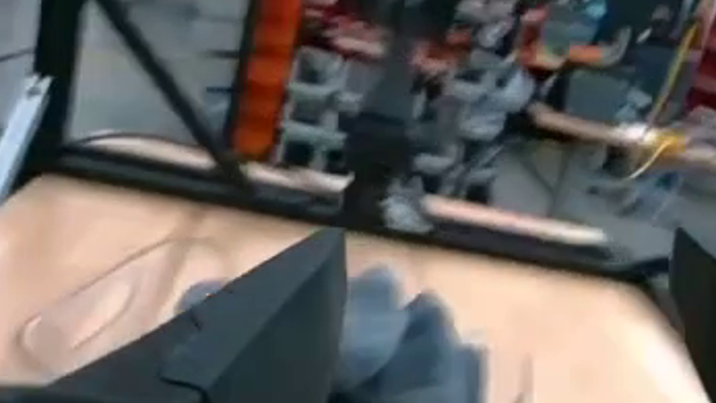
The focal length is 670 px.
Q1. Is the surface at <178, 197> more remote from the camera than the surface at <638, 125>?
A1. no

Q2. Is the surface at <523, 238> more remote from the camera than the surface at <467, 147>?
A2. no

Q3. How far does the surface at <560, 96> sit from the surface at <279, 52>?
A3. ~1.15m

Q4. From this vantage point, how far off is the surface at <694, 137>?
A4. The surface at <694, 137> sits about 2.70m away.

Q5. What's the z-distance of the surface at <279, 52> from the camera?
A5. 2.75m, roughly.

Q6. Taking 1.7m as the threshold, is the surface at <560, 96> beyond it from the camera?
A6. yes

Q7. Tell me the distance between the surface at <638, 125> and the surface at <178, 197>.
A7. Roughly 2.24m in a straight line.

